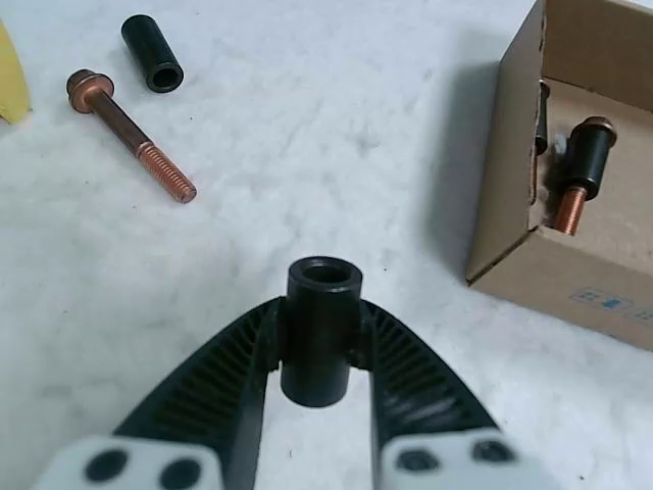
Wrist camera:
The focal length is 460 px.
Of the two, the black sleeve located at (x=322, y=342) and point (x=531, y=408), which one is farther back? point (x=531, y=408)
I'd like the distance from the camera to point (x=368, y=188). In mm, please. 212
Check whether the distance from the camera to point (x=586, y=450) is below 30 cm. Yes
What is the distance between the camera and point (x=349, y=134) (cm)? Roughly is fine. 23
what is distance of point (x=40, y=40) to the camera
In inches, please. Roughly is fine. 9
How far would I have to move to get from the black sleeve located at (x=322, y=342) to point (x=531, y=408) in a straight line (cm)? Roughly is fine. 10
